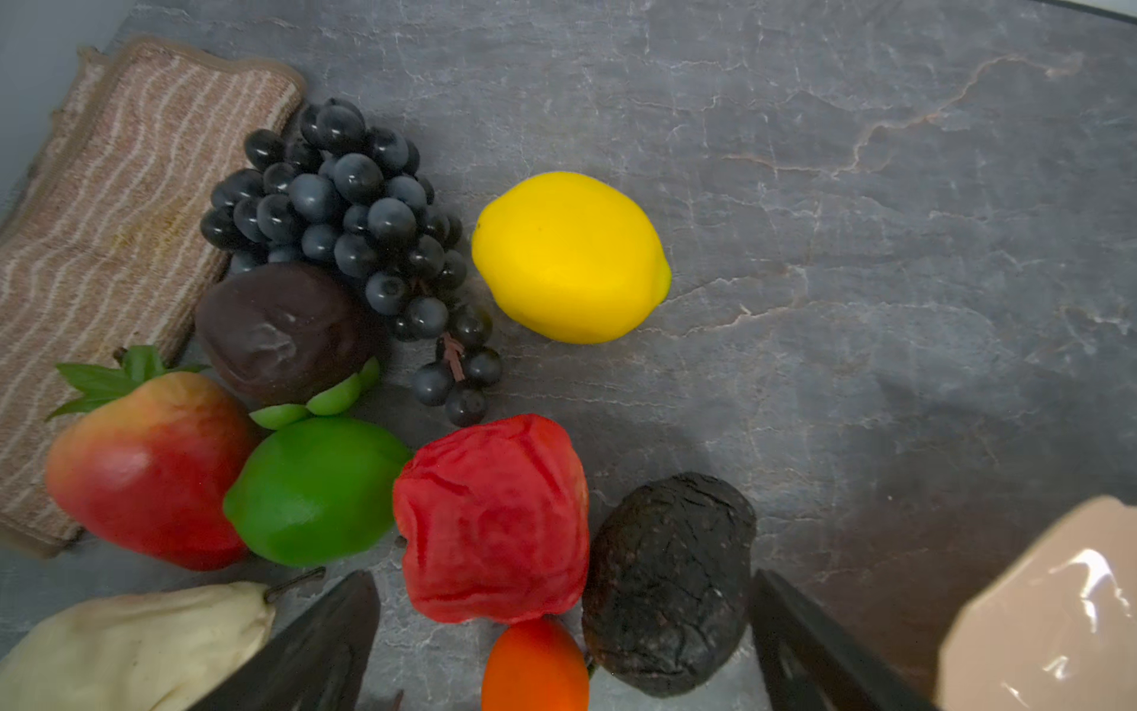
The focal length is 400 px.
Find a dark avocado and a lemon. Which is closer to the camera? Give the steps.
Dark avocado: at (669, 566), depth ≈ 13.2 cm
Lemon: at (570, 260), depth ≈ 15.8 cm
Comparison: 13.2 < 15.8
Closer: dark avocado
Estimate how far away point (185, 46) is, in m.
0.235
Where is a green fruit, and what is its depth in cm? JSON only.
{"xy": [305, 507], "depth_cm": 14.3}
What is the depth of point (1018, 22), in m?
0.270
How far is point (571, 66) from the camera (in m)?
0.252
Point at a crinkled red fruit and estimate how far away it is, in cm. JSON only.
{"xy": [491, 490], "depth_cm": 12.5}
